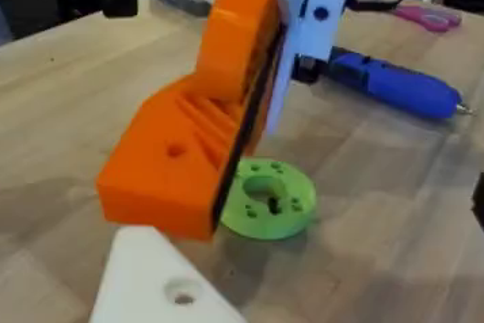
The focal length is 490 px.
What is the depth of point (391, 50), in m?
0.73
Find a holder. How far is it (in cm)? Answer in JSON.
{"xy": [172, 320], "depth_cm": 9.7}
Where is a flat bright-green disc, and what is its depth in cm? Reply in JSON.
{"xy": [269, 200], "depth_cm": 40.4}
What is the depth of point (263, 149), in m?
0.50
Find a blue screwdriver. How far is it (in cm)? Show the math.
Location: (397, 83)
Opposite edges: (389, 104), (402, 68)
Apparent size = sqrt((402 - 389)**2 + (104 - 68)**2) = 38 px
Real size ~ 4.3 cm
Distance from the camera = focal length * real size / apparent size = 490 * 4.3 / 38 = 55.4 cm
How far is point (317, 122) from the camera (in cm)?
55.1
